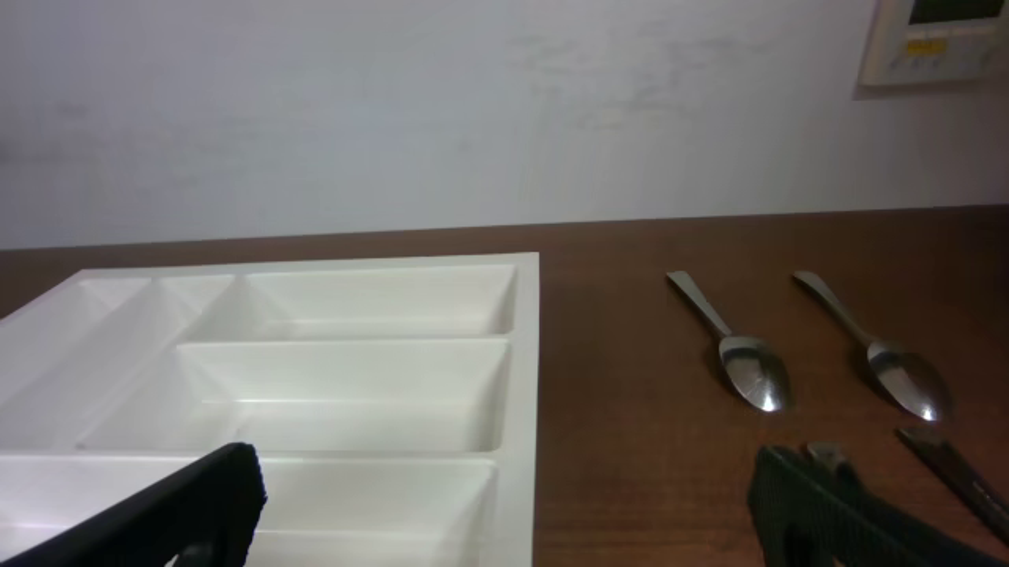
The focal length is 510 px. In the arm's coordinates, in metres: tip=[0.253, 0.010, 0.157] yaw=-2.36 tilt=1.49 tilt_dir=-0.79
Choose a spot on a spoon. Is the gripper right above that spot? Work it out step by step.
Spoon: pixel (754, 369)
Spot straight below the gripper: below the picture
Error right in the picture ~ 0.167 m
Error up in the picture ~ 0.216 m
Picture right, in the arm's axes = (cos(yaw), sin(yaw)) = (cos(-2.36), sin(-2.36)) = (-0.710, -0.704)
Picture up, in the arm's axes = (-sin(yaw), cos(yaw)) = (0.704, -0.710)
Move = error right * picture right + error up * picture up = 0.167 * (-0.710, -0.704) + 0.216 * (0.704, -0.710) = (0.033, -0.271) m
Target = tip + move = (0.253, 0.010) + (0.033, -0.271) = (0.286, -0.261) m
Distance to move = sqrt(0.033**2 + (-0.271)**2) = 0.273 m
Lined up (within 0.02 m)? 0.273 >= 0.02, so no
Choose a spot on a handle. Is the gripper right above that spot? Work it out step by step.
Handle: pixel (681, 277)
Spot straight below the gripper: below the picture
Error right in the picture ~ 0.157 m
Error up in the picture ~ 0.354 m
Picture right, in the arm's axes = (cos(yaw), sin(yaw)) = (cos(-2.36), sin(-2.36)) = (-0.710, -0.704)
Picture up, in the arm's axes = (-sin(yaw), cos(yaw)) = (0.704, -0.710)
Move = error right * picture right + error up * picture up = 0.157 * (-0.710, -0.704) + 0.354 * (0.704, -0.710) = (0.138, -0.362) m
Target = tip + move = (0.253, 0.010) + (0.138, -0.362) = (0.391, -0.352) m
Distance to move = sqrt(0.138**2 + (-0.362)**2) = 0.387 m
Lined up (within 0.02 m)? 0.387 >= 0.02, so no
